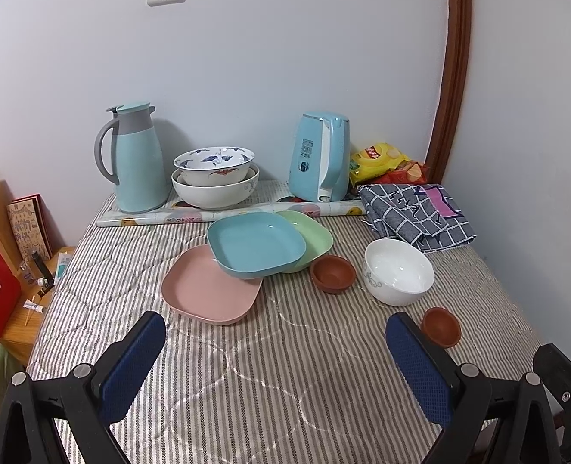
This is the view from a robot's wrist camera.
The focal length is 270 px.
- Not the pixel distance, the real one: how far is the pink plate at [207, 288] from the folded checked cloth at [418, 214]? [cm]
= 47
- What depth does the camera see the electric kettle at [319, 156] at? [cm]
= 55
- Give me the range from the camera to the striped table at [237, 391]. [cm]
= 27
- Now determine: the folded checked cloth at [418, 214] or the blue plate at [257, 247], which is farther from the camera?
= folded checked cloth
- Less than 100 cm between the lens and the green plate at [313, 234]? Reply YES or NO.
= YES.
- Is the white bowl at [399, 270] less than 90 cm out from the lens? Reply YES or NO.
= YES.
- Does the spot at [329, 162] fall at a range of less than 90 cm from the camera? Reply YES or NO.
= YES.
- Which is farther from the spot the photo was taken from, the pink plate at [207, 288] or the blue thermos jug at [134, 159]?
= blue thermos jug
